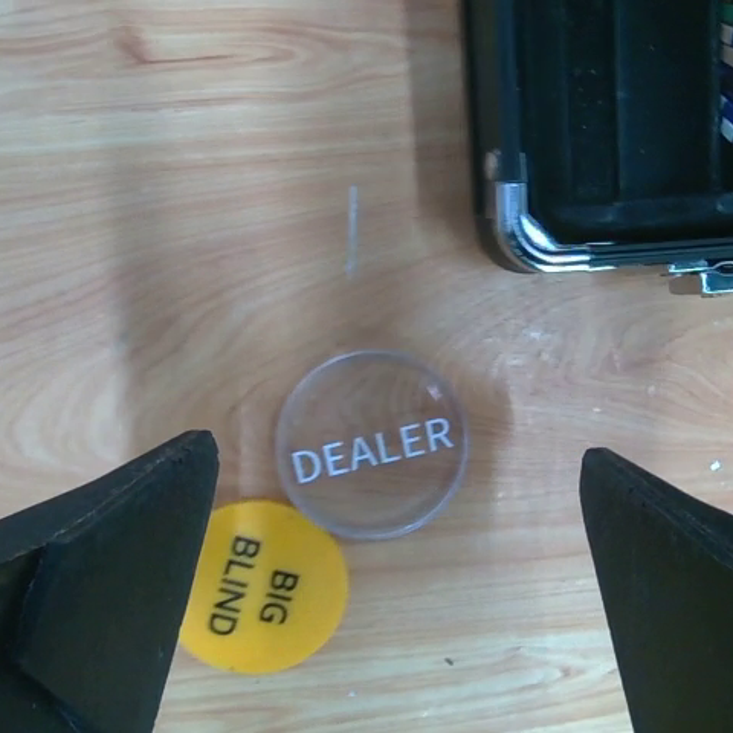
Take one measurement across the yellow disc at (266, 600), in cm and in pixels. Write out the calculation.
Physical size ~ 4.8 cm
Edge pixels: (248, 674), (291, 507)
Size in the image = sqrt((291 - 248)**2 + (674 - 507)**2) = 172 px
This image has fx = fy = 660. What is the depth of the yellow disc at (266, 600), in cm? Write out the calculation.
Distance = focal length * physical size / size in the image = 660 * 4.8 / 172 = 18.4 cm
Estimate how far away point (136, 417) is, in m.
0.17
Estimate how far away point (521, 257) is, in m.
0.14
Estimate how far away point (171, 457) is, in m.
0.12
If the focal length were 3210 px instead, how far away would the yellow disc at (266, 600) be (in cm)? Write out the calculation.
Distance = focal length * physical size / size in the image = 3210 * 4.8 / 172 = 89.6 cm
